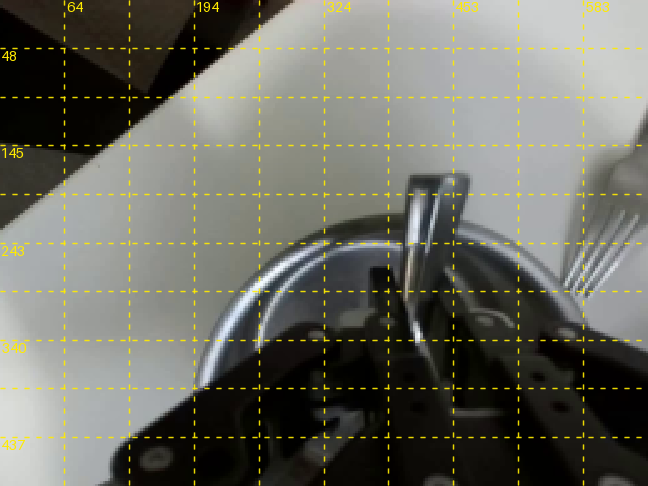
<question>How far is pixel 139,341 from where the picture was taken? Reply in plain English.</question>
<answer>Close to 10.4in.</answer>
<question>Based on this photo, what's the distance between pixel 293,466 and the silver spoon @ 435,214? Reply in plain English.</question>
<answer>That's roughly 3.0in.</answer>
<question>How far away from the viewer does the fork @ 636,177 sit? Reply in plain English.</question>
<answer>Its depth is about 9.9in.</answer>
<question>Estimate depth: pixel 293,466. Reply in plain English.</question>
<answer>I'd say 4.4in.</answer>
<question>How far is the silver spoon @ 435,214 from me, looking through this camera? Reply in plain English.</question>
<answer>Estimated at 5.6in.</answer>
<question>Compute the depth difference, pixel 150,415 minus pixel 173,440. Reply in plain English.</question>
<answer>7.2in farther.</answer>
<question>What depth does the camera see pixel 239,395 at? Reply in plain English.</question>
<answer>I'd say 3.9in.</answer>
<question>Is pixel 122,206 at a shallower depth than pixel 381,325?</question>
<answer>No</answer>
